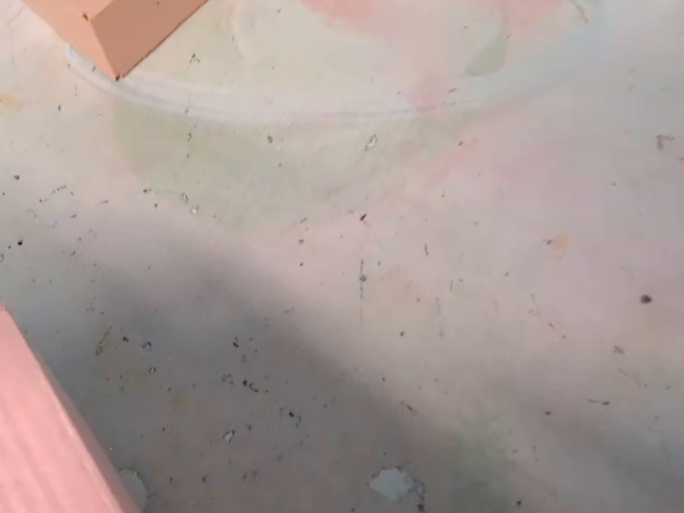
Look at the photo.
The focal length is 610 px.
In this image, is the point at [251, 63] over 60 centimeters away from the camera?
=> nope
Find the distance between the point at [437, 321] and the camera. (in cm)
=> 24.6 centimeters
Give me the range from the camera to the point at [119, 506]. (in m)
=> 0.121 meters
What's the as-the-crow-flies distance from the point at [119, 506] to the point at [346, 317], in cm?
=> 13.9 centimeters
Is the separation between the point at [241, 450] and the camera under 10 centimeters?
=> nope
